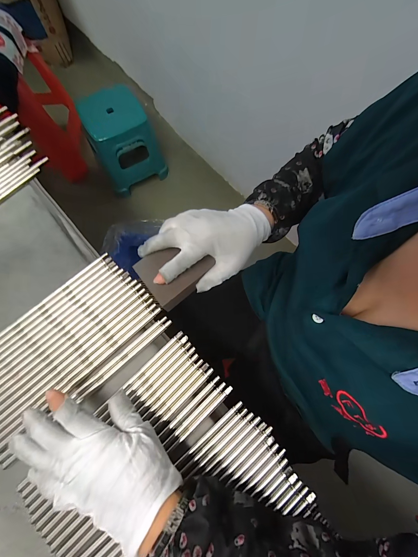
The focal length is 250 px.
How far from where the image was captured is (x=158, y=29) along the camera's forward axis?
0.836 metres

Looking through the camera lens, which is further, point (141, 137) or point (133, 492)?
point (141, 137)

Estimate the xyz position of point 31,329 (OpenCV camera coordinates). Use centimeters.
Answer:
(-21.4, 6.1, 29.8)

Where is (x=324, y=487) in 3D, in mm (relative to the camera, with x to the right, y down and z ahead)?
(235, 426, 486)

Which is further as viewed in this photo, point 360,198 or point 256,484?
point 256,484

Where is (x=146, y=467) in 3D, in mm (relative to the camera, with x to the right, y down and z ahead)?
(-53, 160, 205)

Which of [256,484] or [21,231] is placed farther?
[21,231]

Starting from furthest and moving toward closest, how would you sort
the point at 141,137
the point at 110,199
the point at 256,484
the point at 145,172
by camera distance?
1. the point at 110,199
2. the point at 145,172
3. the point at 141,137
4. the point at 256,484

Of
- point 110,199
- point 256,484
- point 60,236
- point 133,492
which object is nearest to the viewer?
point 133,492

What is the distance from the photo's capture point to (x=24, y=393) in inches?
10.87

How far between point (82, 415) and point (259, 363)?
0.979ft

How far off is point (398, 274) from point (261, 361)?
0.297m

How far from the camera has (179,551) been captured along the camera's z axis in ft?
0.552

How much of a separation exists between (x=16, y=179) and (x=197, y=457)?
1.435 ft

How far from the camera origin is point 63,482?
21.5cm

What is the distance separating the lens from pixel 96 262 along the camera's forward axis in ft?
1.056

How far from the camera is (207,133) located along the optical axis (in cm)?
141.0

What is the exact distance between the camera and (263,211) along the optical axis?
1.020 feet

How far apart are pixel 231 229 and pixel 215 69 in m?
1.150

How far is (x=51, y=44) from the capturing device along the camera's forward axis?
146.1 cm

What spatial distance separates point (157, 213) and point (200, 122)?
24.57 inches

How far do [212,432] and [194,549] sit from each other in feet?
0.321

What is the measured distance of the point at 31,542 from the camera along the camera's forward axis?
23.9 centimetres
